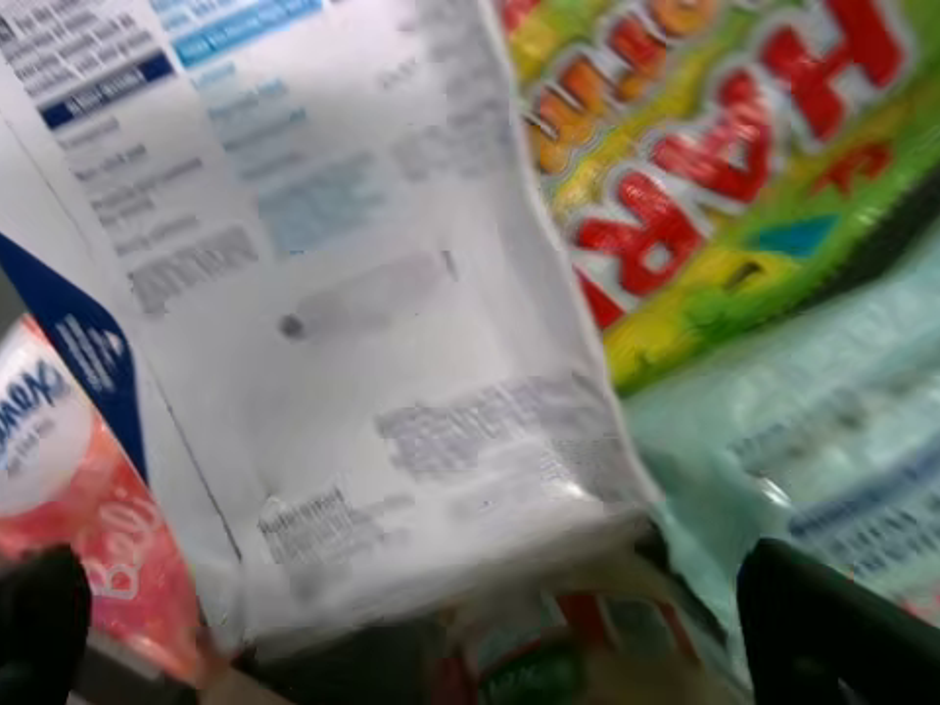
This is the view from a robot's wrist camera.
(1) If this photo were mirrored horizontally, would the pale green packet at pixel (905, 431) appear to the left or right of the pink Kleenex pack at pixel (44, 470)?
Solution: Left
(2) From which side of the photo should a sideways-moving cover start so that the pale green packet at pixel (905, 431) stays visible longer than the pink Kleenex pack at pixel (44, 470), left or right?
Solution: Left
